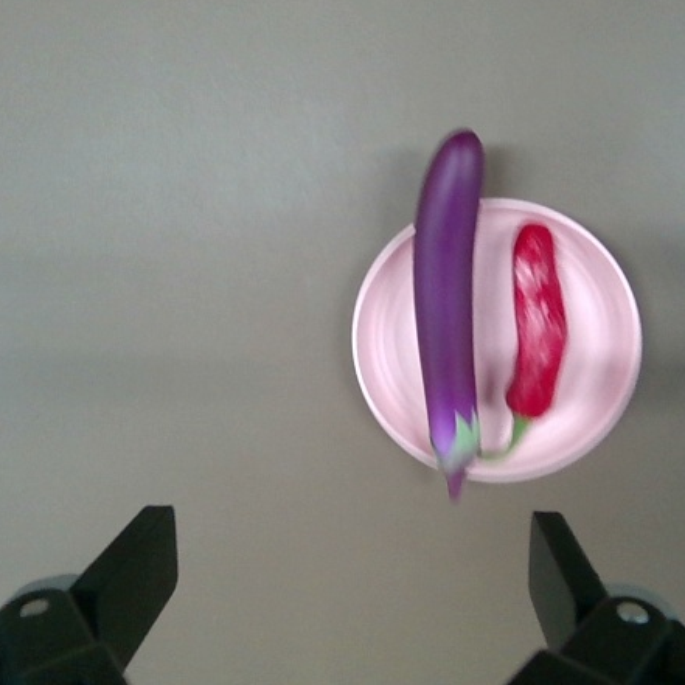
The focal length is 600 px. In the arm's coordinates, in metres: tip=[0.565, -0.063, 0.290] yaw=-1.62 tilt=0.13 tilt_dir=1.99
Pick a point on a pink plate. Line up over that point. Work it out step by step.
Pink plate: at (601, 358)
Going straight down, the gripper lands at: (420, 357)
Gap right in the image ~ 0.127 m
Gap up in the image ~ -0.008 m
Image right, in the arm's axes = (cos(yaw), sin(yaw)) = (cos(-1.62), sin(-1.62)) = (-0.049, -0.999)
Image up, in the arm's axes = (-sin(yaw), cos(yaw)) = (0.999, -0.049)
Move = gap right * image right + gap up * image up = 0.127 * (-0.049, -0.999) + (-0.008) * (0.999, -0.049) = (-0.014, -0.126) m
Goal = tip + move = (0.565, -0.063) + (-0.014, -0.126) = (0.551, -0.189) m
Distance to move = sqrt((-0.014)**2 + (-0.126)**2) = 0.127 m
Lined up before the move (within 0.02 m)? 0.127 >= 0.02, so no
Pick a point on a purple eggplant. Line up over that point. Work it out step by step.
Purple eggplant: at (454, 180)
Going straight down, the gripper lands at: (420, 357)
Gap right in the image ~ 0.023 m
Gap up in the image ~ 0.113 m
Image right, in the arm's axes = (cos(yaw), sin(yaw)) = (cos(-1.62), sin(-1.62)) = (-0.049, -0.999)
Image up, in the arm's axes = (-sin(yaw), cos(yaw)) = (0.999, -0.049)
Move = gap right * image right + gap up * image up = 0.023 * (-0.049, -0.999) + 0.113 * (0.999, -0.049) = (0.112, -0.029) m
Goal = tip + move = (0.565, -0.063) + (0.112, -0.029) = (0.677, -0.092) m
Distance to move = sqrt(0.112**2 + (-0.029)**2) = 0.116 m
Lined up before the move (within 0.02 m)? 0.116 >= 0.02, so no
